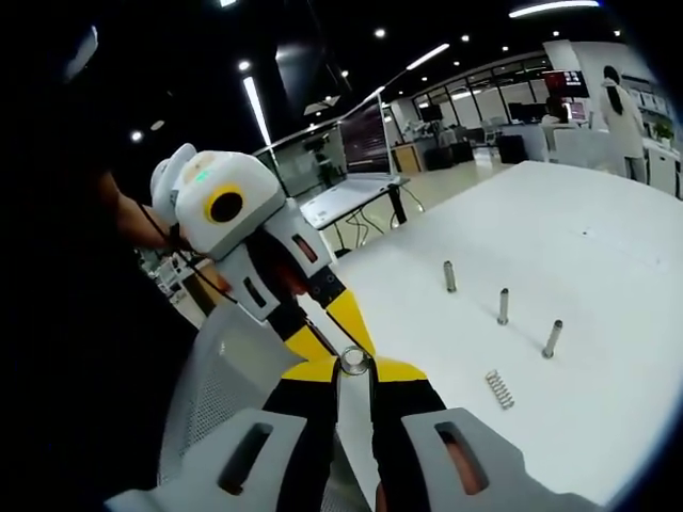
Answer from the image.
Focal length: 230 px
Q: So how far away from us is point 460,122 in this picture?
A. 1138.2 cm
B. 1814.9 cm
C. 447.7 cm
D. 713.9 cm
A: C
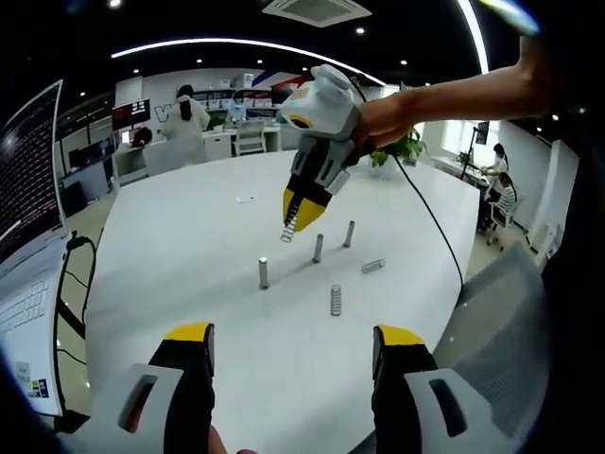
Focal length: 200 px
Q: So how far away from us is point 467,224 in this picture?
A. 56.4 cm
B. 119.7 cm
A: A
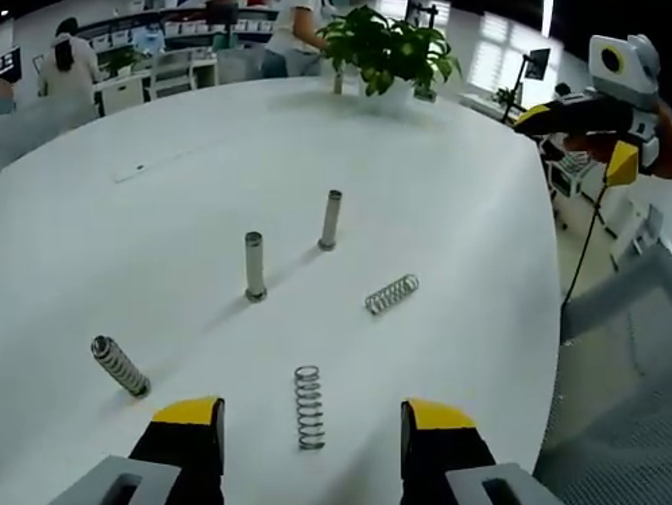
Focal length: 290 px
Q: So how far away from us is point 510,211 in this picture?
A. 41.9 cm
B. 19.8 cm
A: A
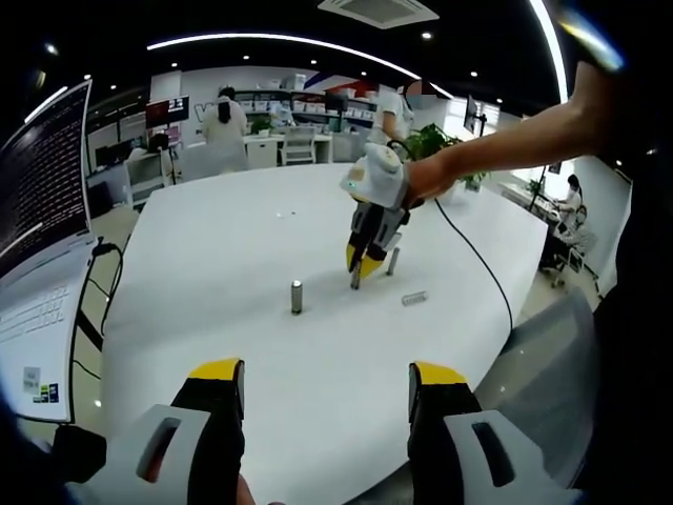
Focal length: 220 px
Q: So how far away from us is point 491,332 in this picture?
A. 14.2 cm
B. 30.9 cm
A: B
